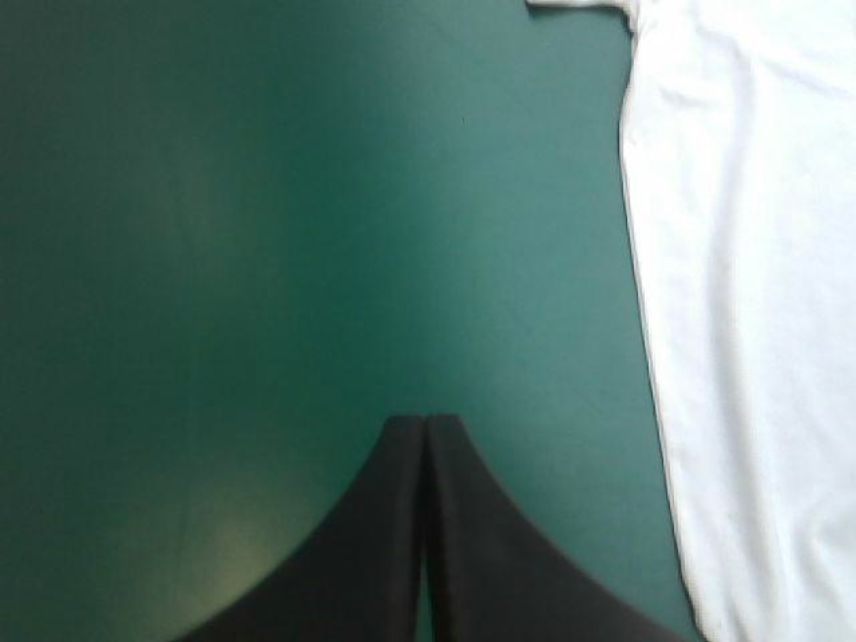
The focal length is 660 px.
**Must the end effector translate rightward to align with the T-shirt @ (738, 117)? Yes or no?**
yes

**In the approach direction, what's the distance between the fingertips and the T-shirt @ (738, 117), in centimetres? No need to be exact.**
About 31 cm along the axis.

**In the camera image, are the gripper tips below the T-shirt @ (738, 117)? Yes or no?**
Yes.

